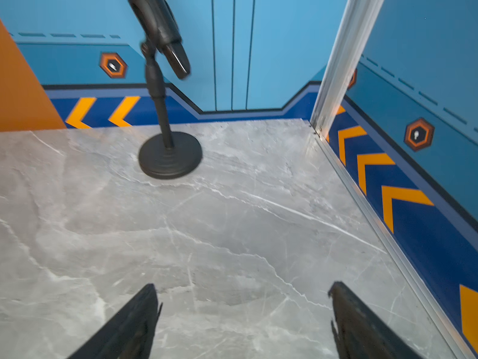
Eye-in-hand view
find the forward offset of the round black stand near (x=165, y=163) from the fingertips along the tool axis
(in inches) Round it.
11 inches
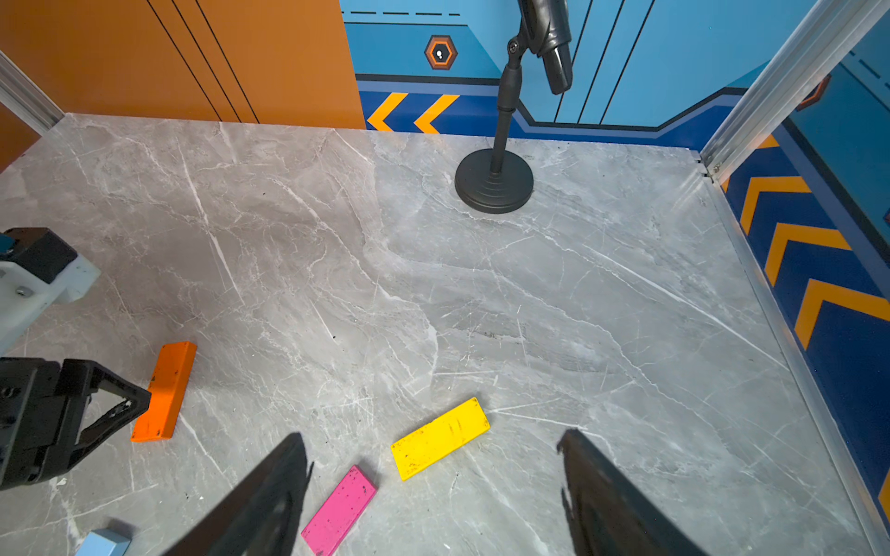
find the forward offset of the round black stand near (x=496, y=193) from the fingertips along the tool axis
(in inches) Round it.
15 inches
